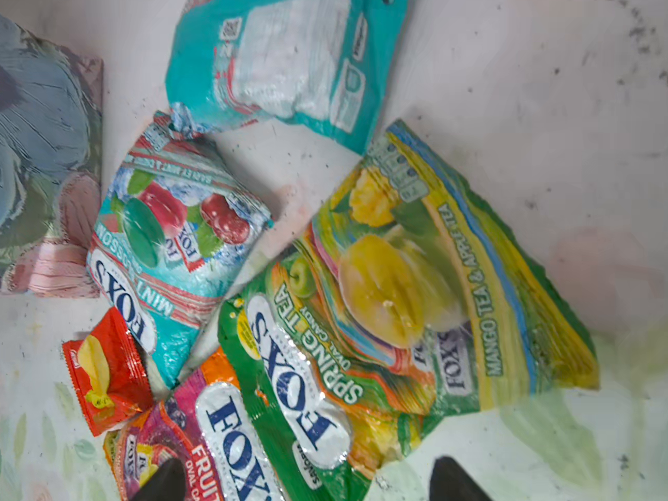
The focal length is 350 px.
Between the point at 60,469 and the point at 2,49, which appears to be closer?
the point at 2,49

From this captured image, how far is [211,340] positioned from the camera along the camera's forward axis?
23.5cm

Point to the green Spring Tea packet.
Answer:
(288,396)

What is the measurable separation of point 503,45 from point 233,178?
153 mm

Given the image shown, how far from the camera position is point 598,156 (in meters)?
0.152

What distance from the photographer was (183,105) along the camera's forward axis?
212 mm

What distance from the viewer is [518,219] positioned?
0.162 meters

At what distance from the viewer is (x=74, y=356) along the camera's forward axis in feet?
0.925

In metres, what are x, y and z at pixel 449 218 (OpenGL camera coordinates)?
(0.047, 0.011, -0.148)

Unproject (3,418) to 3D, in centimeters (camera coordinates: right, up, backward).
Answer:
(-38.4, -18.2, -36.2)

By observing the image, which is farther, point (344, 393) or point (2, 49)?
point (2, 49)

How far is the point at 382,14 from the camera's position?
0.176 metres

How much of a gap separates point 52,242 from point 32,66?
11.9cm

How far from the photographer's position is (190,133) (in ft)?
0.752

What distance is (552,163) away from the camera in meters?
0.159

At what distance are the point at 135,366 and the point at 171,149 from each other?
0.515 feet

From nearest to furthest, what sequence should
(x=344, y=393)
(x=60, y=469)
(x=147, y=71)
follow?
(x=344, y=393)
(x=147, y=71)
(x=60, y=469)

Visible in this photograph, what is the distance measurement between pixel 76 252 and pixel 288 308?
21.3cm
